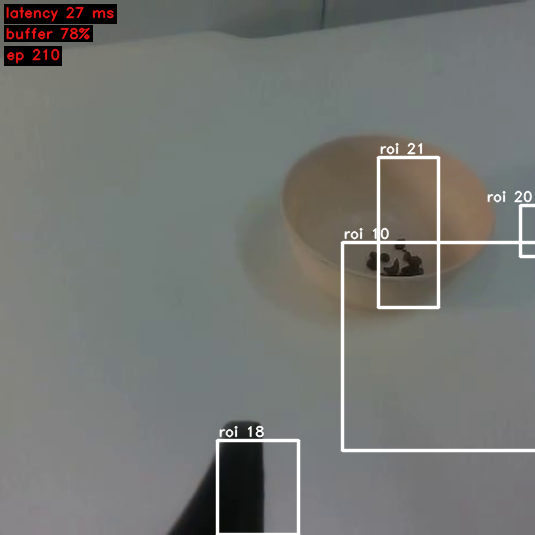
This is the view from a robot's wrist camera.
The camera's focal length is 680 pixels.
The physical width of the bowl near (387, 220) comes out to 0.140 m.
